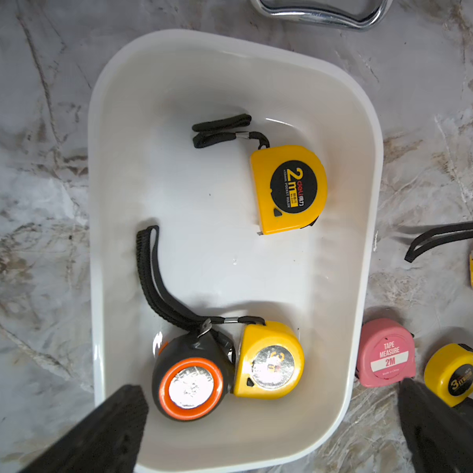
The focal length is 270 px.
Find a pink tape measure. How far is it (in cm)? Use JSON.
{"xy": [385, 356], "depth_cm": 24.9}
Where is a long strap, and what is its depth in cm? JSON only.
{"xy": [460, 231], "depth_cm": 26.9}
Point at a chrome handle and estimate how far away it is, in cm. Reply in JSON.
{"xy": [316, 16], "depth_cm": 19.6}
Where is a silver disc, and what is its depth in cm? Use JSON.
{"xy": [269, 360], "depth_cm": 21.2}
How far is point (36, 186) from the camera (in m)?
0.181
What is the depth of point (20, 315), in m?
0.192
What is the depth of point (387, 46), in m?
0.220
